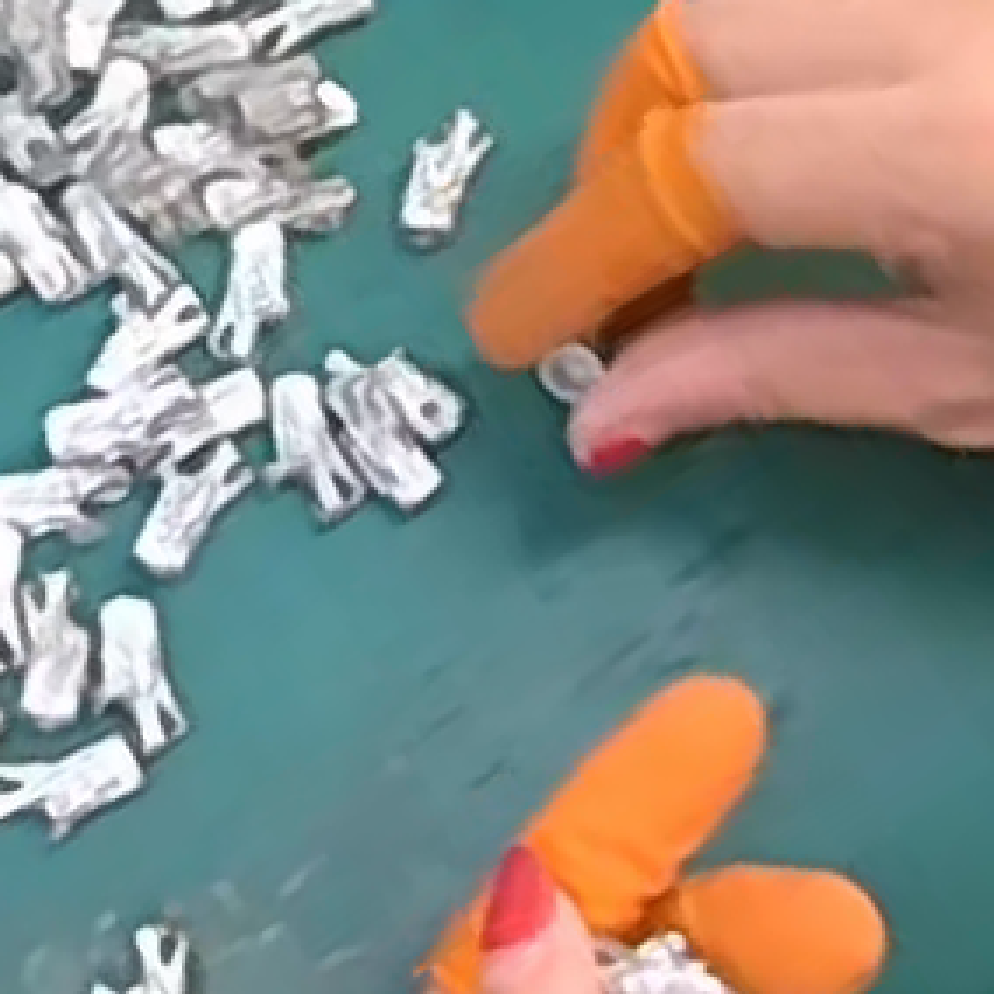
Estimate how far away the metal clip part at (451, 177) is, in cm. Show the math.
Opposite edges: (469, 109), (410, 243)
Actual size ~ 2.4 cm
Size in pixels = sqrt((469 - 410)**2 + (243 - 109)**2) = 146 px
Focal length ~ 2240 px
Depth = focal length * actual size / size in pixels = 2240 * 2.4 / 146 = 36.8 cm
